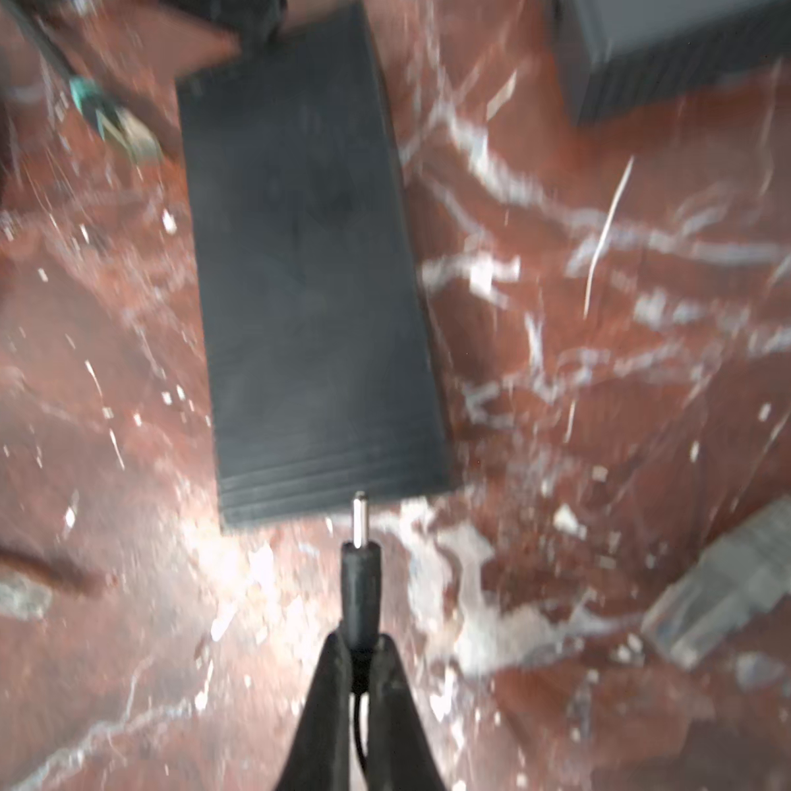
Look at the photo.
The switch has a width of 2.6 inches.
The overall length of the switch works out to 5.3 inches.
